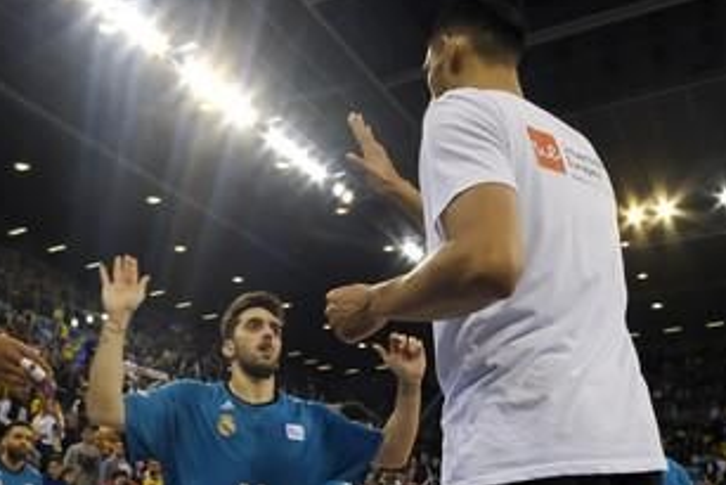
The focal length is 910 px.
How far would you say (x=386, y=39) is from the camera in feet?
46.0

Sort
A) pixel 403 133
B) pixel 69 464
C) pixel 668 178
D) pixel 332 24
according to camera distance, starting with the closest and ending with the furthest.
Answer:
pixel 69 464 < pixel 332 24 < pixel 403 133 < pixel 668 178

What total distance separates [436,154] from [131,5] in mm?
10621

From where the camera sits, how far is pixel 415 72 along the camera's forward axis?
14.2 meters

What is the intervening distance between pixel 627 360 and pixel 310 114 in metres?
13.3

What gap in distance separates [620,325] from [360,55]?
1243 cm

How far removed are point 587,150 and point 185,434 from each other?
200 centimetres

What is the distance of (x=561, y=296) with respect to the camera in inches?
72.4

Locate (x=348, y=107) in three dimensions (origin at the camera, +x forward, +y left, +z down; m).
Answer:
(15.04, 0.25, -2.13)

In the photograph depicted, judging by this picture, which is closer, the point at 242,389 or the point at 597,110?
the point at 242,389

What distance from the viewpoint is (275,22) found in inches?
507

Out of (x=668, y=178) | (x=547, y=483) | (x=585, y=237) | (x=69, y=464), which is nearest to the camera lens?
(x=547, y=483)

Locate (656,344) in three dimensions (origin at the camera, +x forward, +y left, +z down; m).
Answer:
(33.47, -10.55, 3.73)

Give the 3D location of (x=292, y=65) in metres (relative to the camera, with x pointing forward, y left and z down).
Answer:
(13.87, 1.07, -2.59)

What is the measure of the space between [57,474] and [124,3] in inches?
231

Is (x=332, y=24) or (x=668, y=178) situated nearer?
(x=332, y=24)

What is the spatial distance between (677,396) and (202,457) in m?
32.0

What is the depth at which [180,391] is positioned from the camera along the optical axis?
3.58 meters

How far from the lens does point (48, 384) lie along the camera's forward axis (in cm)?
206

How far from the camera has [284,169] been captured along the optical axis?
15.9 metres

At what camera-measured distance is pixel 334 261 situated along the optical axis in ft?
73.2

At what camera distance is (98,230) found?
1958 centimetres

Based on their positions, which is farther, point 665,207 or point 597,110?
point 665,207
